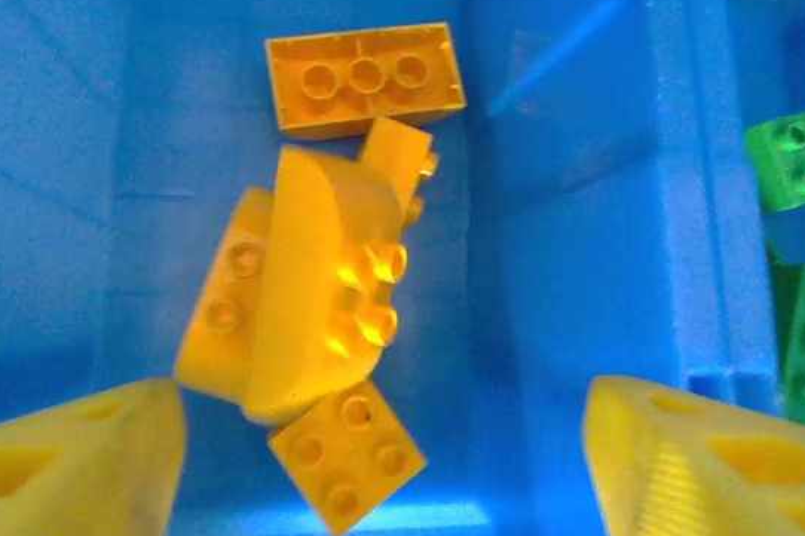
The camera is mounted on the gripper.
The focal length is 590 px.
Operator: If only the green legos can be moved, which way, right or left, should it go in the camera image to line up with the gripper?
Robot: left
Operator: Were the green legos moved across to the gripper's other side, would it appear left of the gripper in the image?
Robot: yes
